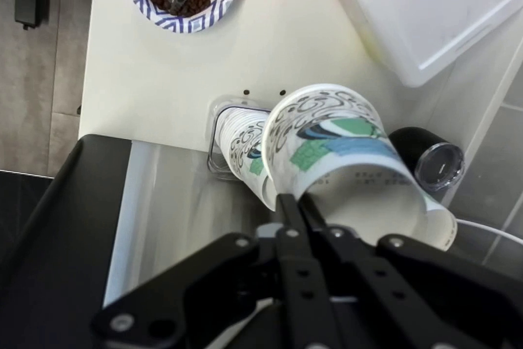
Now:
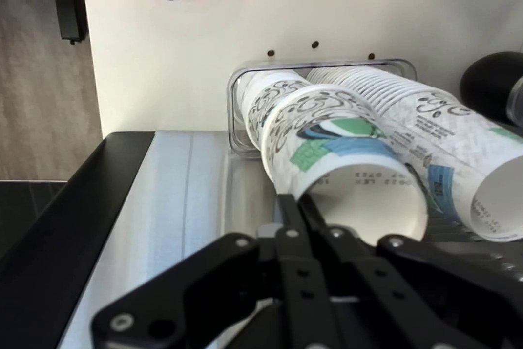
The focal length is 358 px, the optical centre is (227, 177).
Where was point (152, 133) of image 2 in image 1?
[129, 141]
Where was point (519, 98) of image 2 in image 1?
[424, 165]
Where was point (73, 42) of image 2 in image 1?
[26, 27]
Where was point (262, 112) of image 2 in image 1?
[247, 145]
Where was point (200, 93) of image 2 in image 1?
[179, 114]
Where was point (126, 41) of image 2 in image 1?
[122, 55]
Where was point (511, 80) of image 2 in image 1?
[420, 150]
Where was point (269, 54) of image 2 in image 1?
[245, 92]
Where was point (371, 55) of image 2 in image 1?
hidden
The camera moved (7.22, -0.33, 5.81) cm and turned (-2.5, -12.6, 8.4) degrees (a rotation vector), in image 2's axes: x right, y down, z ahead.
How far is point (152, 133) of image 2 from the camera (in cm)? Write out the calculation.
In image 1: (129, 141)
Lens distortion: small
Corrected for the turn = (129, 141) rotated by (2.5, 12.6, -8.4) degrees = (204, 135)
Parallax in x = 204 - 152 = 52 px
Pixels from centre = 204 - 227 = -23 px
Depth = (focal length * move right - pixels from centre * move ahead) / parallax = (358 * 7.22 - (-23) * 5.81) / 52 = (2584.76 - (-133.63)) / 52 = 2718.39 / 52 = 52.3 cm
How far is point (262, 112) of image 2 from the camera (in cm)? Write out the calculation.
In image 1: (247, 145)
Lens distortion: small
Corrected for the turn = (247, 145) rotated by (2.5, 12.6, -8.4) degrees = (322, 119)
Parallax in x = 322 - 262 = 60 px
Pixels from centre = 322 - 227 = 95 px
Depth = (focal length * move right - pixels from centre * move ahead) / parallax = (358 * 7.22 - 95 * 5.81) / 60 = (2584.76 - 551.95) / 60 = 2032.81 / 60 = 33.9 cm
